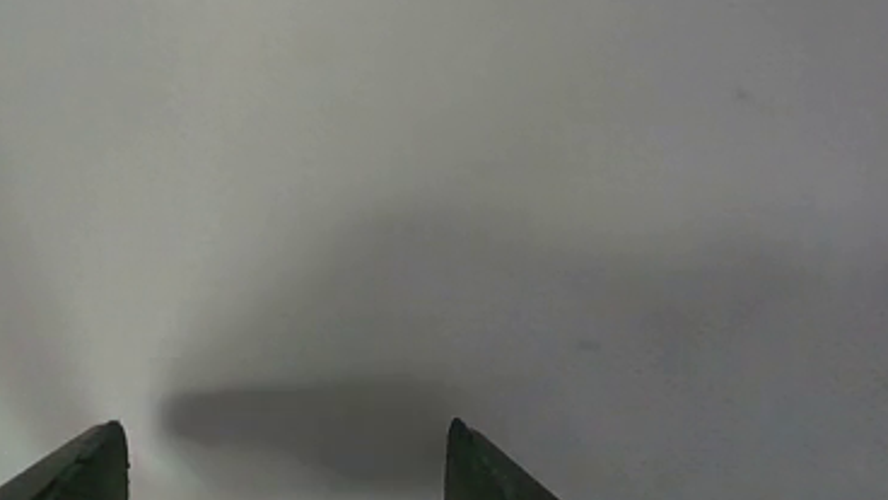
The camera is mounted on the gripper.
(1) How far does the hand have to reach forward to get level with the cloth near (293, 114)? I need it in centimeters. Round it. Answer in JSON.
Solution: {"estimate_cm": 3}
